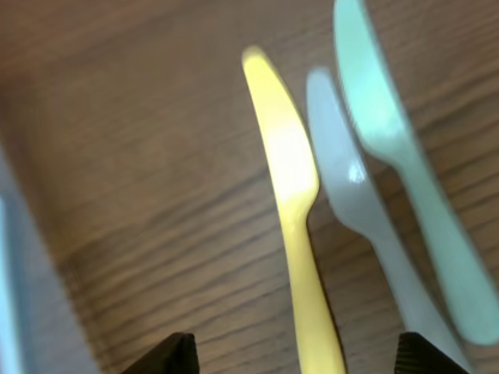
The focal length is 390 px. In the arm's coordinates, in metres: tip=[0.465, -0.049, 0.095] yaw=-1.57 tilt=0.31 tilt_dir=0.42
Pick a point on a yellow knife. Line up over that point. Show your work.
Yellow knife: at (292, 209)
Where the gripper would land: (317, 248)
Offset right in the image ≈ -0.013 m
Offset up in the image ≈ 0.019 m
Image right, in the arm's axes = (cos(yaw), sin(yaw)) = (cos(-1.57), sin(-1.57)) = (0.001, -1.000)
Image up, in the arm's axes = (-sin(yaw), cos(yaw)) = (1.000, 0.001)
Move = offset right × image right + offset up × image up = -0.013 × (0.001, -1.000) + 0.019 × (1.000, 0.001) = (0.019, 0.013) m
Goal = tip + move = (0.465, -0.049) + (0.019, 0.013) = (0.484, -0.036) m
Length of the move = √(0.019² + 0.013²) = 0.023 m
Lined up before moving (within 0.02 m)? 0.023 ≥ 0.02, so no
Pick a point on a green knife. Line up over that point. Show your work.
Green knife: at (414, 198)
Where the gripper would land: (317, 248)
Offset right in the image ≈ 0.044 m
Offset up in the image ≈ 0.026 m
Image right, in the arm's axes = (cos(yaw), sin(yaw)) = (cos(-1.57), sin(-1.57)) = (0.001, -1.000)
Image up, in the arm's axes = (-sin(yaw), cos(yaw)) = (1.000, 0.001)
Move = offset right × image right + offset up × image up = 0.044 × (0.001, -1.000) + 0.026 × (1.000, 0.001) = (0.026, -0.044) m
Goal = tip + move = (0.465, -0.049) + (0.026, -0.044) = (0.491, -0.093) m
Length of the move = √(0.026² + (-0.044)²) = 0.051 m
Lined up before moving (within 0.02 m)? 0.051 ≥ 0.02, so no
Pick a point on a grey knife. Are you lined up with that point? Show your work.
Grey knife: at (371, 233)
Where the gripper would land: (317, 248)
Offset right in the image ≈ 0.025 m
Offset up in the image ≈ 0.009 m
Image right, in the arm's axes = (cos(yaw), sin(yaw)) = (cos(-1.57), sin(-1.57)) = (0.001, -1.000)
Image up, in the arm's axes = (-sin(yaw), cos(yaw)) = (1.000, 0.001)
Move = offset right × image right + offset up × image up = 0.025 × (0.001, -1.000) + 0.009 × (1.000, 0.001) = (0.009, -0.025) m
Goal = tip + move = (0.465, -0.049) + (0.009, -0.025) = (0.474, -0.074) m
Length of the move = √(0.009² + (-0.025)²) = 0.027 m
Lined up (within 0.02 m)? 0.027 ≥ 0.02, so no
